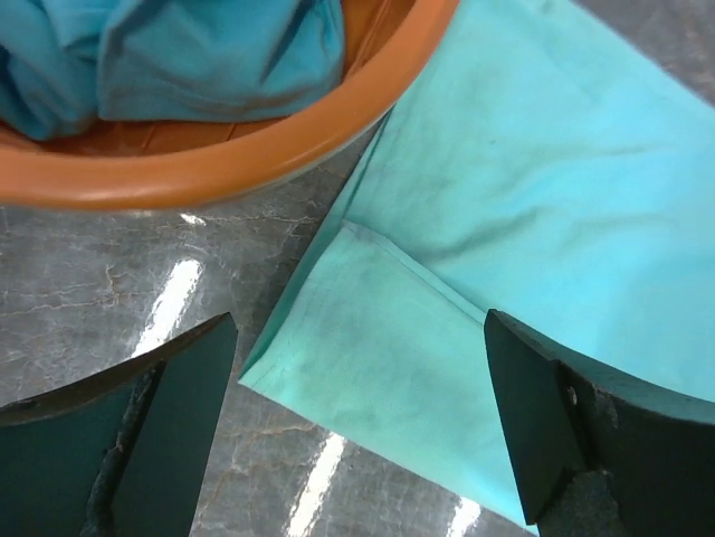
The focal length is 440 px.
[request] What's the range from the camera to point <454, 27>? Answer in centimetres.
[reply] around 26.8 centimetres
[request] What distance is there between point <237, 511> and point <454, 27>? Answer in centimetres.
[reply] around 31.4 centimetres
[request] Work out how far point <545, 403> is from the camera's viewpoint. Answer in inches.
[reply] around 3.9 inches
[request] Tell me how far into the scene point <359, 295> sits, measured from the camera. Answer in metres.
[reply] around 0.256 metres
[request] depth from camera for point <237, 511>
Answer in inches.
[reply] around 9.6 inches
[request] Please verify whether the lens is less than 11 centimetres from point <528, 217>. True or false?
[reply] false
